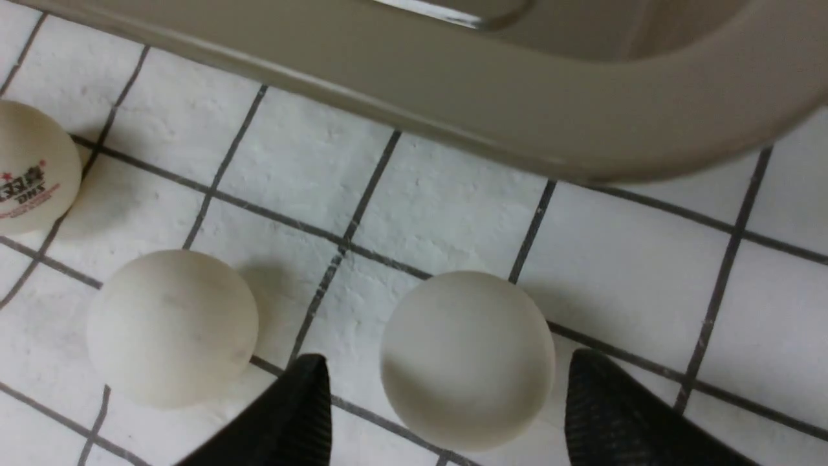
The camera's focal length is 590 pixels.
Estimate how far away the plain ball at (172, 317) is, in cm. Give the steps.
Actual size ≈ 3.9 cm
Opposite edges: (172, 250), (172, 408)
Size in pixels = 408 - 250 = 158 px
Depth = focal length · actual size / size in pixels = 590 · 3.9 / 158 = 14.6 cm
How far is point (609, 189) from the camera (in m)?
0.16
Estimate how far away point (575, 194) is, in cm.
15.8
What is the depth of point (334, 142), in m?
0.18
